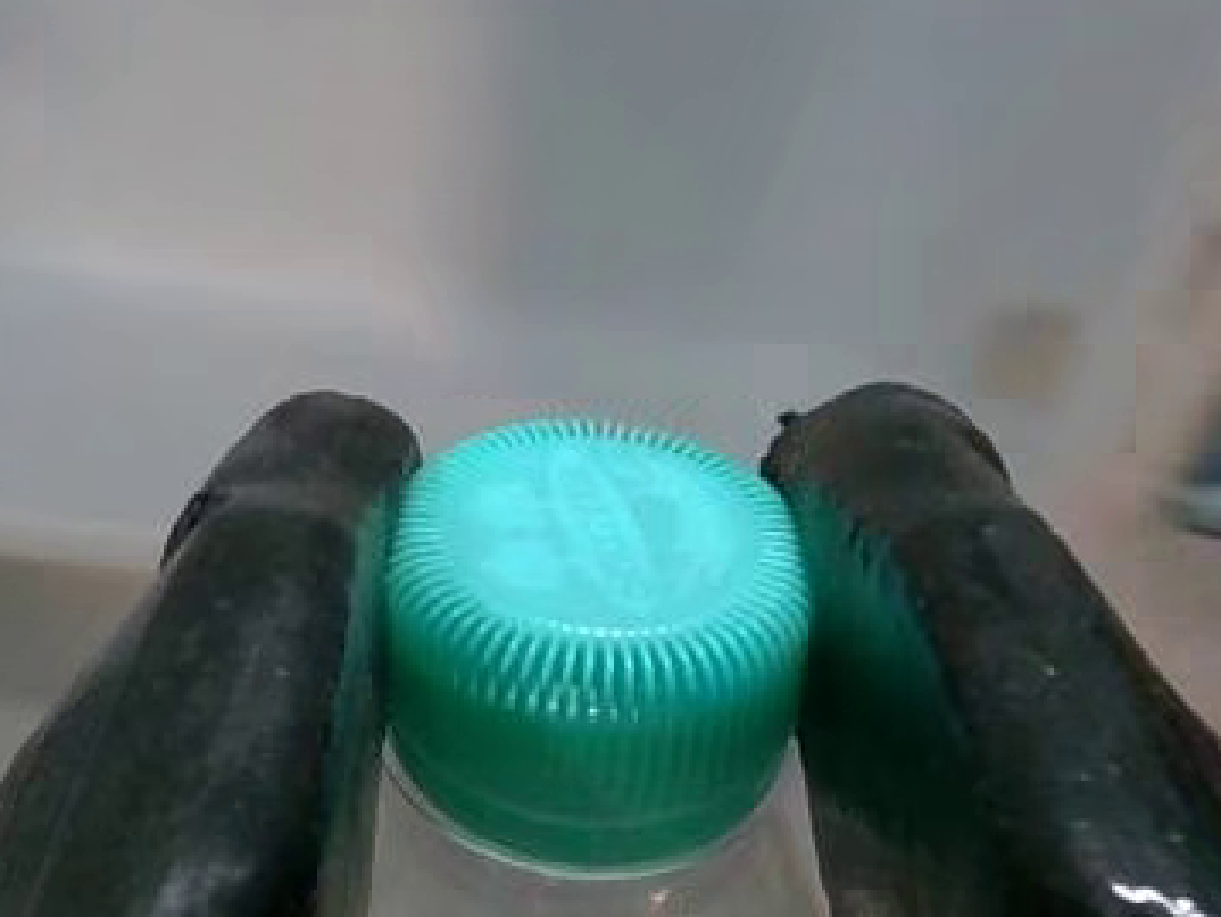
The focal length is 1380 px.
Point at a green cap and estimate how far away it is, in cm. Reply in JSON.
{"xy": [598, 588], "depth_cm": 8.4}
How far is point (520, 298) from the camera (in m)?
0.236
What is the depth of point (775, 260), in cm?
22.4
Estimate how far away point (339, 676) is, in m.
0.069
